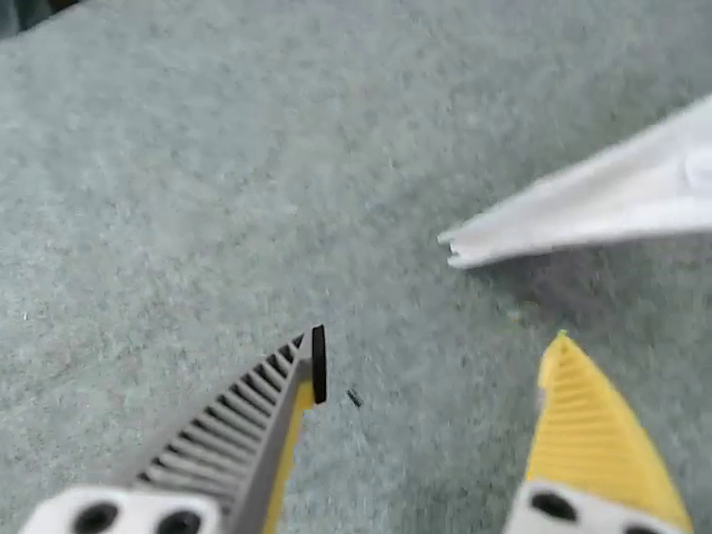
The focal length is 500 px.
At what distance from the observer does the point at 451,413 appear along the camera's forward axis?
293 millimetres

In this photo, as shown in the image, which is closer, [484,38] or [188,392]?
[188,392]

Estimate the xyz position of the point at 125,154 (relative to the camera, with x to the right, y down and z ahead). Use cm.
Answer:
(-15.9, -7.7, 36.8)

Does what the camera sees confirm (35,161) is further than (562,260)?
Yes

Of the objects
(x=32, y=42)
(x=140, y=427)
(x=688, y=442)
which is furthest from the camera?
(x=32, y=42)

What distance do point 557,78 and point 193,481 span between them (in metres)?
0.351

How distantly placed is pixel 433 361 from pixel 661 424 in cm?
12.7

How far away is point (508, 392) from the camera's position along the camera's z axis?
292 mm

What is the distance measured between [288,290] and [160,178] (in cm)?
12.7

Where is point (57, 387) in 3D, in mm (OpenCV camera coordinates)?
(-183, 81, 325)

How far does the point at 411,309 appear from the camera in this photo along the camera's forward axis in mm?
312

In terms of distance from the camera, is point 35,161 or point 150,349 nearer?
point 150,349

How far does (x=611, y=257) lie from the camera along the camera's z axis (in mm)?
307

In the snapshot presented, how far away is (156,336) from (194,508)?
0.900ft

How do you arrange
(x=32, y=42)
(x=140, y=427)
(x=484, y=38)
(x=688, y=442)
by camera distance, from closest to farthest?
(x=688, y=442) → (x=140, y=427) → (x=484, y=38) → (x=32, y=42)

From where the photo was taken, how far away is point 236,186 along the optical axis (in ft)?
1.148

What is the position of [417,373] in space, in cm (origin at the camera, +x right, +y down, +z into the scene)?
(4.4, 6.7, 30.1)

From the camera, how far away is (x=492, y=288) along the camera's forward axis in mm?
310

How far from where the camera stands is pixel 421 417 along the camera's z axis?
294 mm

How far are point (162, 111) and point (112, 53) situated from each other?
0.238 feet

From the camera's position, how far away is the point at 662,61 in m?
0.339

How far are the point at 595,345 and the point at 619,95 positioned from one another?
168 millimetres

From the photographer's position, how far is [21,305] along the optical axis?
34.4 cm
